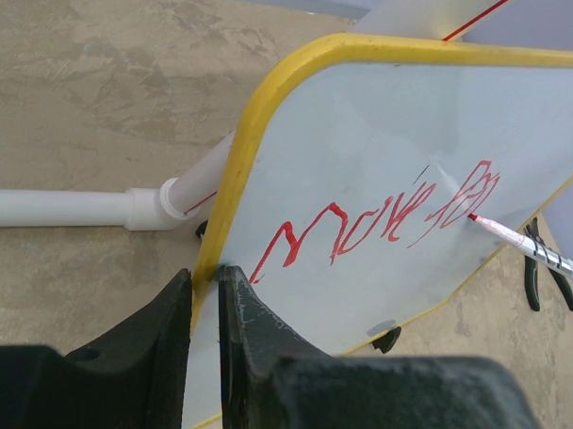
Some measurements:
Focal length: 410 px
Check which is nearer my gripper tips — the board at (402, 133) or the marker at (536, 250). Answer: The board.
